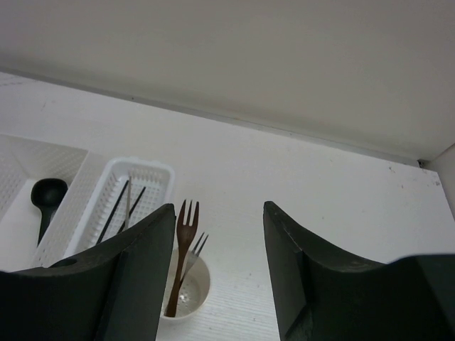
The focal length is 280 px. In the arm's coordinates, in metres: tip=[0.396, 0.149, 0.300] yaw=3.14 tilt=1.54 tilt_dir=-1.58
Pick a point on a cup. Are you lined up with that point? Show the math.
Cup: at (188, 316)
Spot straight below the gripper: (193, 316)
Gap right in the image ≈ -0.007 m
Gap up in the image ≈ -0.016 m
Image right, in the arm's axes = (cos(yaw), sin(yaw)) = (cos(3.14), sin(3.14)) = (-1.000, 0.002)
Image up, in the arm's axes = (-sin(yaw), cos(yaw)) = (-0.002, -1.000)
Move = gap right × image right + gap up × image up = -0.007 × (-1.000, 0.002) + (-0.016) × (-0.002, -1.000) = (0.007, 0.016) m
New position = tip + move = (0.396, 0.149) + (0.007, 0.016) = (0.403, 0.165) m
Distance to move = √(0.007² + 0.016²) = 0.017 m
Lined up (within 0.02 m)? 0.017 < 0.02, so yes
